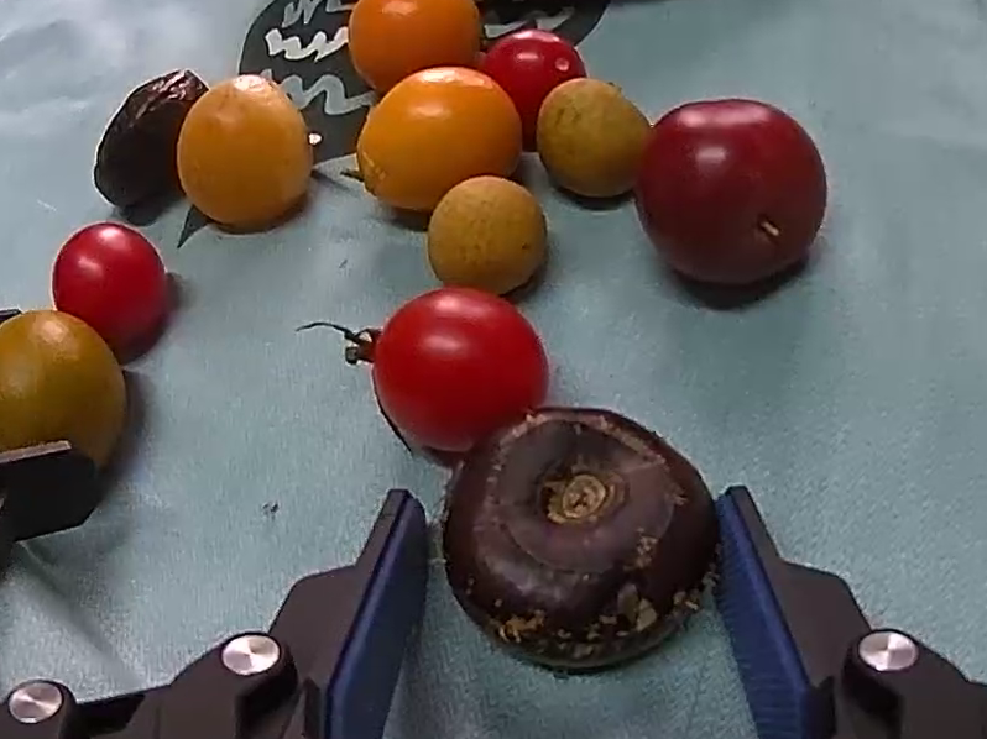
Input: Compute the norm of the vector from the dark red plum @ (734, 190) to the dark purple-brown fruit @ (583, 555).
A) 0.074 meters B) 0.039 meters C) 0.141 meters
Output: A)
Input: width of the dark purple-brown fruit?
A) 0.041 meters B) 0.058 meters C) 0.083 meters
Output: A)
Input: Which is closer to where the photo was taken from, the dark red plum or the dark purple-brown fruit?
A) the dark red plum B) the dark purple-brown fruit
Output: B)
